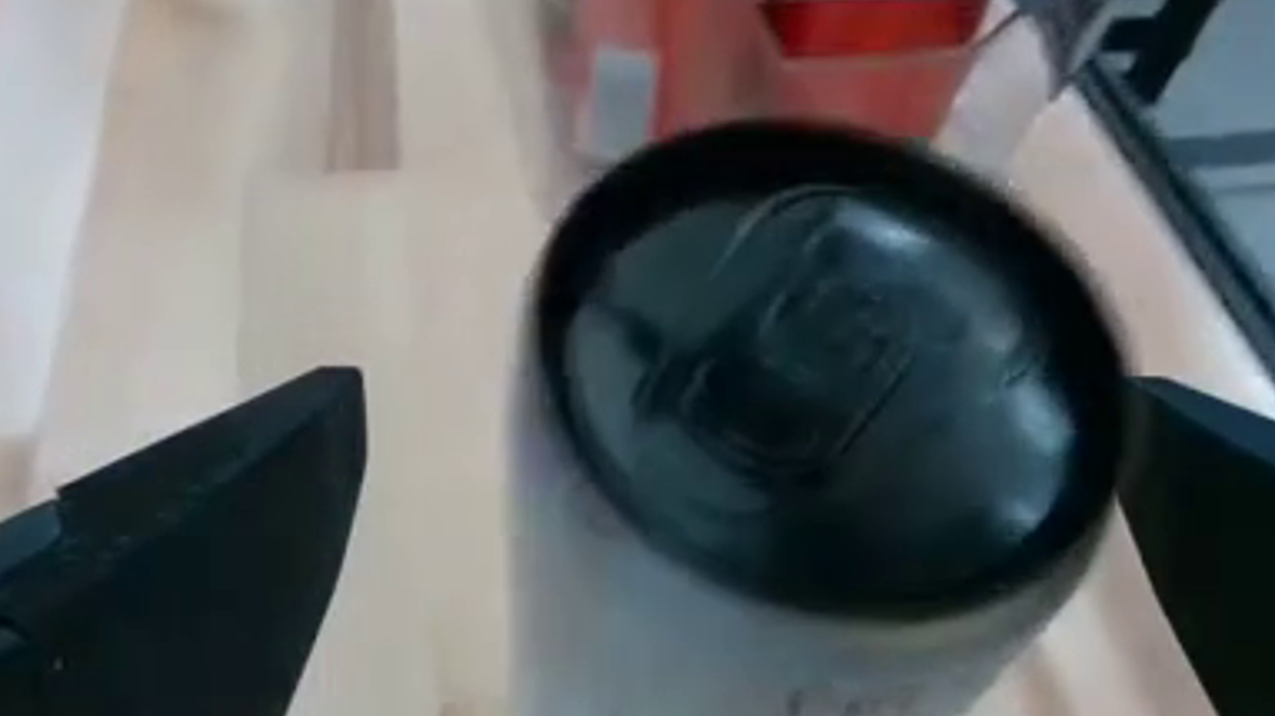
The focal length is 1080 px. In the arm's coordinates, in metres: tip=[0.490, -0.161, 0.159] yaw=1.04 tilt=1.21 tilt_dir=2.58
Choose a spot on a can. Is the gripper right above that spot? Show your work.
Can: pixel (820, 414)
Going straight down, the gripper lands at: (745, 428)
Offset right in the picture ≈ 0.005 m
Offset up in the picture ≈ -0.006 m
Picture right, in the arm's axes = (cos(yaw), sin(yaw)) = (cos(1.04), sin(1.04)) = (0.506, 0.862)
Picture up, in the arm's axes = (-sin(yaw), cos(yaw)) = (-0.862, 0.506)
Move = offset right × picture right + offset up × picture up = 0.005 × (0.506, 0.862) + (-0.006) × (-0.862, 0.506) = (0.008, 0.001) m
New position = tip + move = (0.490, -0.161) + (0.008, 0.001) = (0.498, -0.160) m
Length of the move = √(0.008² + 0.001²) = 0.008 m
Lined up (within 0.02 m)? 0.008 < 0.02, so yes
